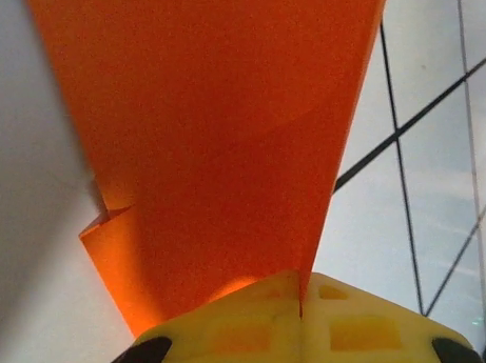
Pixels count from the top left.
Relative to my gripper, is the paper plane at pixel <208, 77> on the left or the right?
left
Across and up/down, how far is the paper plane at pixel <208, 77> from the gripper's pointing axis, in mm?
20 to the left and 44 up
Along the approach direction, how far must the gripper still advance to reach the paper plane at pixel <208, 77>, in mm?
22
